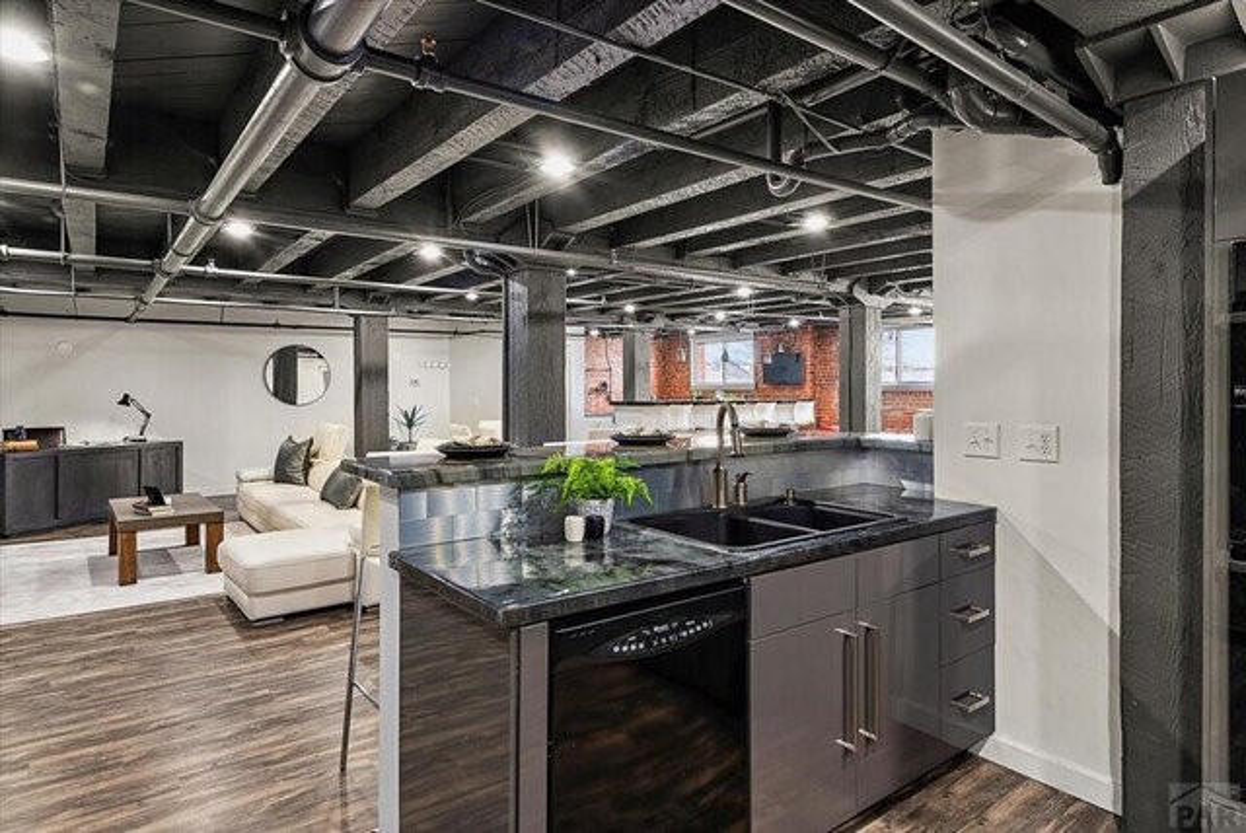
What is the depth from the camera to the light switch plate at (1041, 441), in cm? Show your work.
Edges: (1018, 444), (1059, 444)
True size across the view ≈ 14.5 cm
Size in the image = 1059 - 1018 = 41 px
Focal length ≈ 710 px
Depth = focal length * true size / size in the image = 710 * 14.5 / 41 = 251.1 cm
